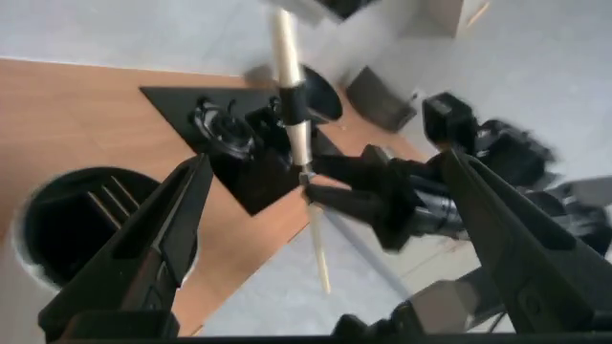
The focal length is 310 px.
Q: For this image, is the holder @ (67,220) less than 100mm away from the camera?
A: no
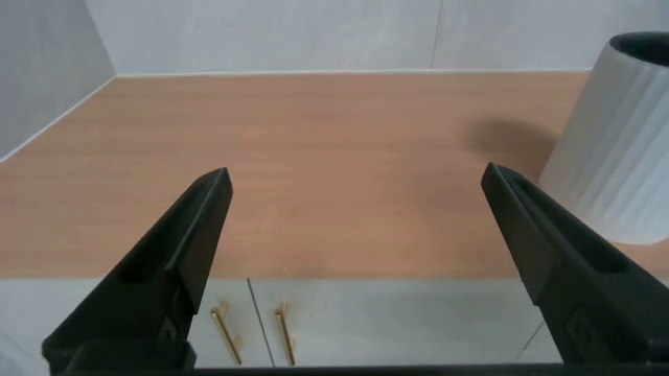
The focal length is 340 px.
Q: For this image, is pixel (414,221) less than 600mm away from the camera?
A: yes
